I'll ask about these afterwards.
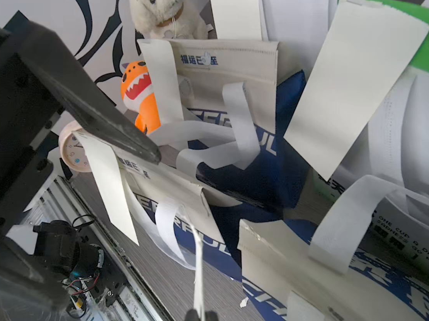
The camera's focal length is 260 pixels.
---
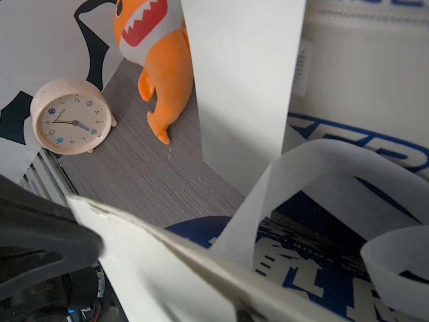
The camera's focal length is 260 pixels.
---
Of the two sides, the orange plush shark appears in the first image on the left.
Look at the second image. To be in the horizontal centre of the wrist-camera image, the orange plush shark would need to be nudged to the right.
